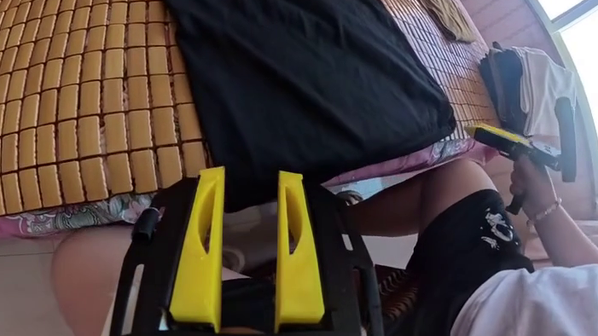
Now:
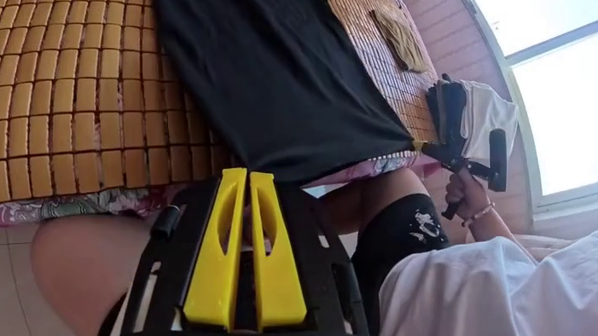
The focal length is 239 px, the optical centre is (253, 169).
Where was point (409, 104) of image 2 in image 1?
[463, 78]
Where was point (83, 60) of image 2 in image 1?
[86, 64]
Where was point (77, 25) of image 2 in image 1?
[80, 31]
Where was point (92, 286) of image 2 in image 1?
[99, 299]
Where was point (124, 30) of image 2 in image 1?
[128, 28]
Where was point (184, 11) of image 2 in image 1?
out of view
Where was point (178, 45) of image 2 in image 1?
[186, 34]
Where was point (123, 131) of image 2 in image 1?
[129, 132]
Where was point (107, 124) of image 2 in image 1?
[113, 127]
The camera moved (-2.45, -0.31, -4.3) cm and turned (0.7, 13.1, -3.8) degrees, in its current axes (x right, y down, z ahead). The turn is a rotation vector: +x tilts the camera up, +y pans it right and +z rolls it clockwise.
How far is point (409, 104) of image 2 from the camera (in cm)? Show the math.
Same point in image 1: (463, 78)
Lens distortion: too large to triangulate
Depth ≈ 60.2 cm
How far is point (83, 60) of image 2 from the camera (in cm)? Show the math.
Same point in image 1: (86, 64)
Lens distortion: too large to triangulate
Depth ≈ 19.5 cm
